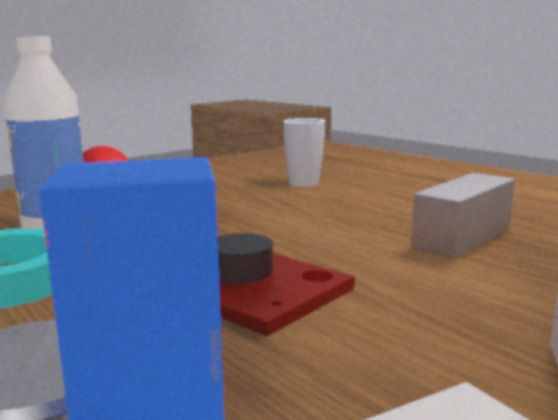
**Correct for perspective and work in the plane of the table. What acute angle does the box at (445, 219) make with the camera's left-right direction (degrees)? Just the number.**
48

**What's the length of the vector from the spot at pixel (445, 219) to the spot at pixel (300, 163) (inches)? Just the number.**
10.3

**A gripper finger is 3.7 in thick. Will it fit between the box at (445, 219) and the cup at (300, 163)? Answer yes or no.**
yes

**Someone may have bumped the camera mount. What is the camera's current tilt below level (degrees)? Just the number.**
16

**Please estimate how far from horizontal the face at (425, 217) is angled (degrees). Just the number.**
90

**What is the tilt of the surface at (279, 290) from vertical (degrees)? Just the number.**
90

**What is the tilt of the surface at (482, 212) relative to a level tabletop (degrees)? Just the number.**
90

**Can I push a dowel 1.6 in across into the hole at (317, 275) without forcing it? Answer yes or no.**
no

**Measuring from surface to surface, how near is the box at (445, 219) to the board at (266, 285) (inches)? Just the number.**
4.0

